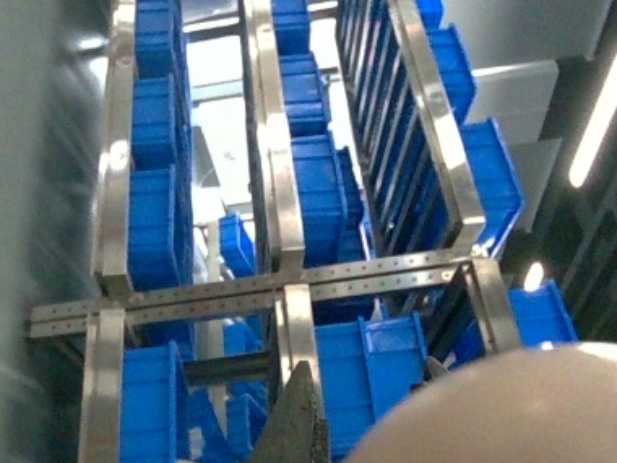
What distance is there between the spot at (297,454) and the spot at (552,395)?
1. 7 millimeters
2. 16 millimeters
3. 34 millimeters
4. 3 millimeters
3
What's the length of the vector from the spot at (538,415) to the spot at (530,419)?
1 millimeter.
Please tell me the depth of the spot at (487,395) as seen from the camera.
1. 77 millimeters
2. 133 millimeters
1
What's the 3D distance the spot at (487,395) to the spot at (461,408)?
3 millimeters.
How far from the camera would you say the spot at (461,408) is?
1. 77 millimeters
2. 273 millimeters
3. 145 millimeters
1
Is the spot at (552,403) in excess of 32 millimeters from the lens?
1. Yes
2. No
1
